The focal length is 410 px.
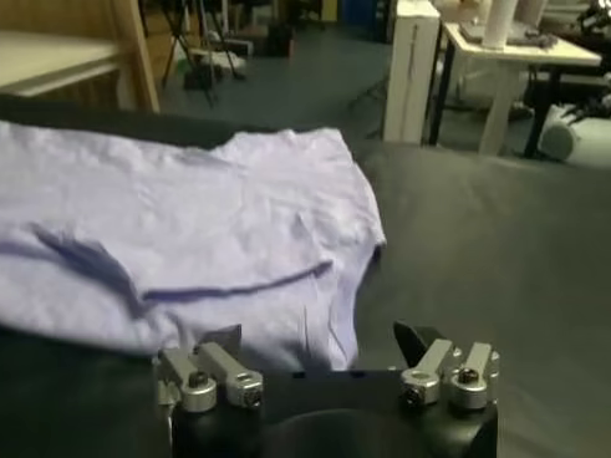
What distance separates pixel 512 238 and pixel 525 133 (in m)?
2.950

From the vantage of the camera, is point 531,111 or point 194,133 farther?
point 531,111

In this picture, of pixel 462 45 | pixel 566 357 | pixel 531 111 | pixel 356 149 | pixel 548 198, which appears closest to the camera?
pixel 566 357

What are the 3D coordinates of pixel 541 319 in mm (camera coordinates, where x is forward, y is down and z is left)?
(305, 67, -176)

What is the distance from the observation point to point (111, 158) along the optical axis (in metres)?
0.493

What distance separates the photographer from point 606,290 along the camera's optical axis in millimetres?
332

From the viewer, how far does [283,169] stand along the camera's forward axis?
487mm

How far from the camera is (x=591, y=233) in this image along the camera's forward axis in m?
0.402

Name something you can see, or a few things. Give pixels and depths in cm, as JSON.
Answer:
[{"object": "T-shirt", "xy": [149, 212], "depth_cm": 39.7}]

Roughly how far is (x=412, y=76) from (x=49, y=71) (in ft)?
3.085

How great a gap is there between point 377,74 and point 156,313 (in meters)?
4.466

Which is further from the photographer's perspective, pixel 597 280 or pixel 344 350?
pixel 597 280

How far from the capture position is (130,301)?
0.284m

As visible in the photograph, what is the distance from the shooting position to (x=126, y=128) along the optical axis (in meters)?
0.598

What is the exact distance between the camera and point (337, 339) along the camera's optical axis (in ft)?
0.885

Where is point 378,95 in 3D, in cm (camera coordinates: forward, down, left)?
(365.8, -118.4, -64.9)

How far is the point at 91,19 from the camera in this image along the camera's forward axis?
4.814ft

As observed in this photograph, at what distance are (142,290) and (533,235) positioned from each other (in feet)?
1.158
